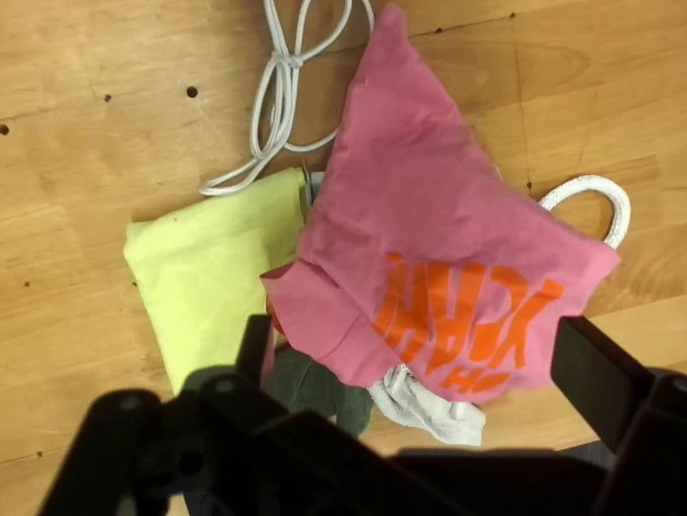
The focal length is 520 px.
[request] Determine the distance from pixel (x=441, y=140) to the white rag seen at (x=428, y=410).
[reply] Between pixel (x=441, y=140) and the white rag seen at (x=428, y=410), the distance is 268 mm.
[request] Where along the depth axis is pixel (x=428, y=208), counting from the camera?
[reply] Pixel (x=428, y=208) lies at roughly 414 mm from the camera.
[request] Can you tell if the white rag seen at (x=428, y=410) is closer to the camera than pixel (x=320, y=418)? Answer yes or no.
[reply] No
